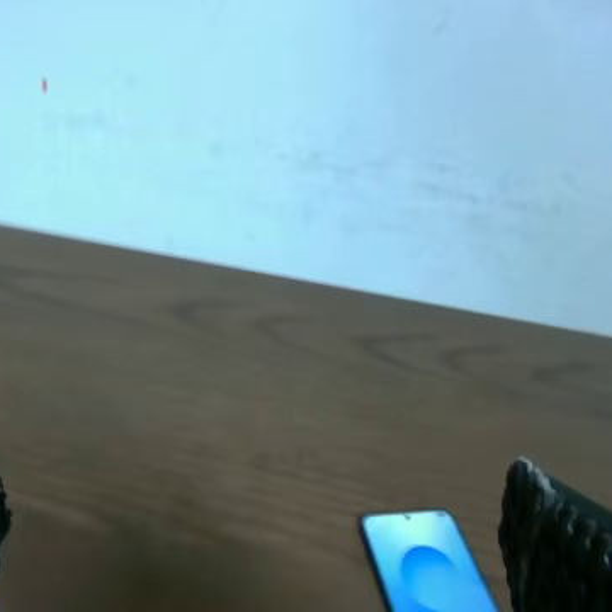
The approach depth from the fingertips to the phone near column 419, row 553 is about 19.5 centimetres.
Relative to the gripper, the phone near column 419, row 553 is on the right.
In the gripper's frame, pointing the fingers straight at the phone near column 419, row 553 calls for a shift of 11.0 centimetres right and 24.8 centimetres down.
